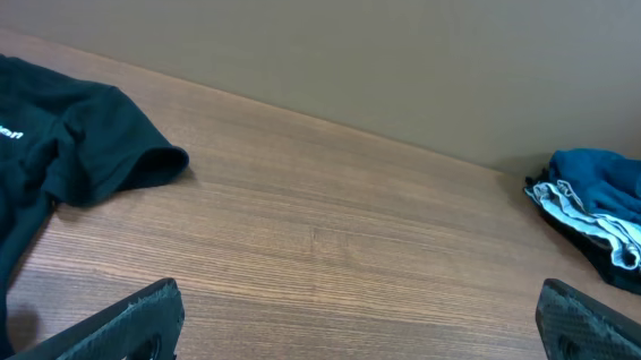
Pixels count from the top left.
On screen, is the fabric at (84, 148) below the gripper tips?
No.
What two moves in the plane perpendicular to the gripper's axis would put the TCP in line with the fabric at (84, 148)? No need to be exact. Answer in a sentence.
Move 265 millimetres to the left and 65 millimetres down.
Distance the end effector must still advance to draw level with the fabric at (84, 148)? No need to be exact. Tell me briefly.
Around 248 millimetres forward.
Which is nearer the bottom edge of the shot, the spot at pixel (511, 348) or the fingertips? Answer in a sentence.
The spot at pixel (511, 348) is nearer the bottom of the shot than the fingertips.
